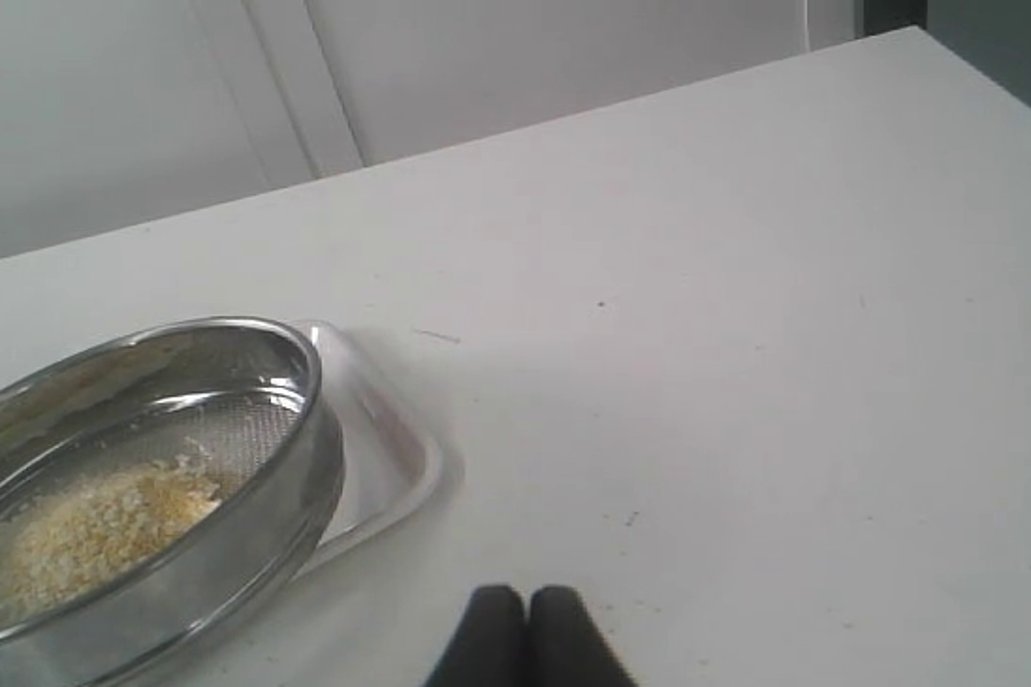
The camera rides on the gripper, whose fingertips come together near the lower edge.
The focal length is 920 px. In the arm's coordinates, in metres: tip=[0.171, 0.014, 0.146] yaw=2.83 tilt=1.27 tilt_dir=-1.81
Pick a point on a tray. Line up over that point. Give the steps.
Tray: at (390, 443)
Going straight down, the gripper lands: below the picture
Gap right in the picture ≈ -0.089 m
Gap up in the picture ≈ 0.247 m
Picture right, in the arm's axes = (cos(yaw), sin(yaw)) = (cos(2.83), sin(2.83)) = (-0.952, 0.307)
Picture up, in the arm's axes = (-sin(yaw), cos(yaw)) = (-0.307, -0.952)
Move = gap right × picture right + gap up × picture up = -0.089 × (-0.952, 0.307) + 0.247 × (-0.307, -0.952) = (0.009, -0.262) m
Target = tip + move = (0.171, 0.014) + (0.009, -0.262) = (0.180, -0.248) m
Distance to move = √(0.009² + (-0.262)²) = 0.262 m
Lined up before the move (within 0.02 m)? 0.262 ≥ 0.02, so no
